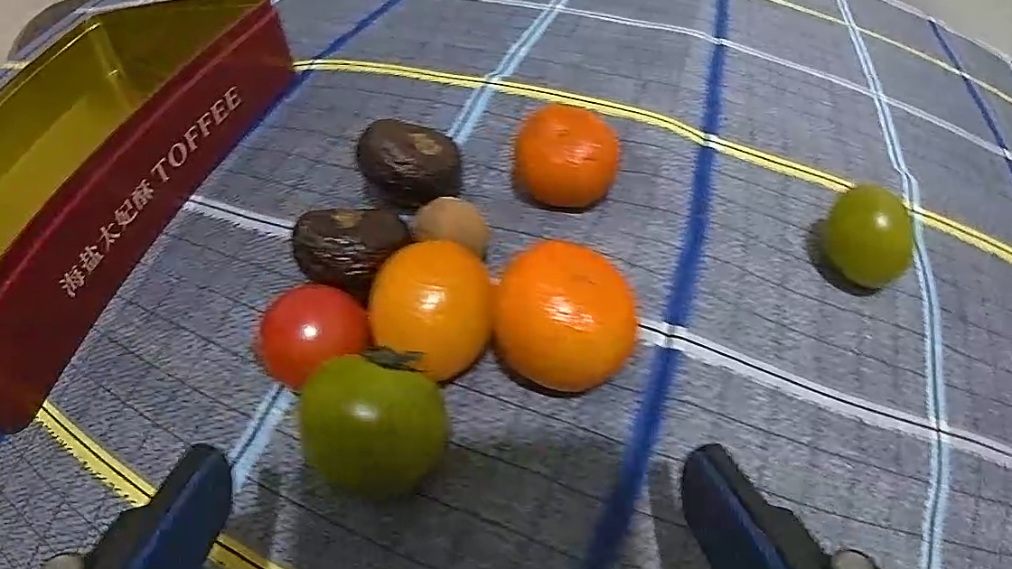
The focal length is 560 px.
The width across the orange seen at (562, 302) works out to 3.6 cm.
From where the picture was taken, the red tomato seen at (316, 322) is about 14.5 cm away.
